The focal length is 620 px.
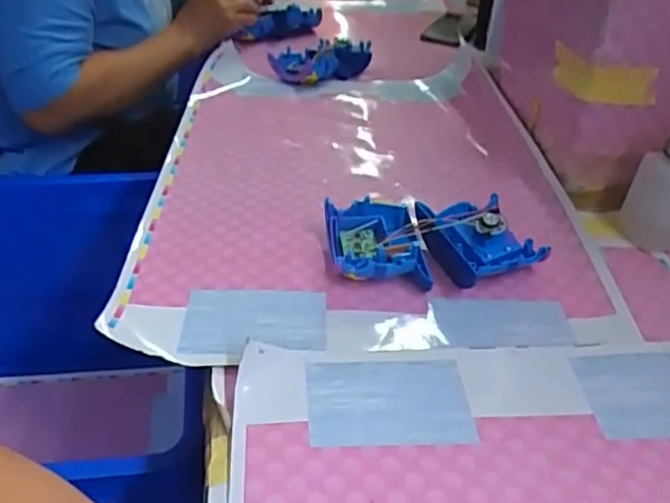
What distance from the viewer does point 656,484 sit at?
1.254 feet

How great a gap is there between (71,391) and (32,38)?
541mm

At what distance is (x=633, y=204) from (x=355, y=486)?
0.40m

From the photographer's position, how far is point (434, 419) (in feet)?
1.34

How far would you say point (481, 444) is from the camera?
1.300 ft

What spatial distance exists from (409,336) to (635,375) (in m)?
0.16

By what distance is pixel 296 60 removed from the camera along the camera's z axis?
0.90 meters

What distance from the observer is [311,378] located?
16.96 inches

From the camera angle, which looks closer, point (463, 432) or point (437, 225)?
point (463, 432)

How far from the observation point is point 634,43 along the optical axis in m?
0.53

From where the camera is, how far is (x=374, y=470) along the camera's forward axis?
14.85 inches

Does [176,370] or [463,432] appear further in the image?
[176,370]

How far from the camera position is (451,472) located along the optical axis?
381 mm

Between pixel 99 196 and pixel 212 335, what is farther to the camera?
pixel 99 196

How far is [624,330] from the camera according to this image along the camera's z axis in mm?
483

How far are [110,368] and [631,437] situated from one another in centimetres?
81.1

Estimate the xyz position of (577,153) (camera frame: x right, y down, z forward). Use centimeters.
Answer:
(23.5, -9.5, 60.6)

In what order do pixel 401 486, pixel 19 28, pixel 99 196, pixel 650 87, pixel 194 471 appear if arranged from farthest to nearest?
pixel 99 196, pixel 19 28, pixel 650 87, pixel 194 471, pixel 401 486

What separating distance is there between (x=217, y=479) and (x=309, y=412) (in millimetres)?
72

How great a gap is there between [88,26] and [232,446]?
0.65m

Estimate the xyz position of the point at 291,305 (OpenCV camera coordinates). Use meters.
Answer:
(-0.035, 0.043, 0.489)

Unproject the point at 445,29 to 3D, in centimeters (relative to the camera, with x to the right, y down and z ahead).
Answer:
(21.0, -42.3, 118.8)

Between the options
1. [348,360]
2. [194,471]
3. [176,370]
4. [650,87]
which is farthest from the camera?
[176,370]
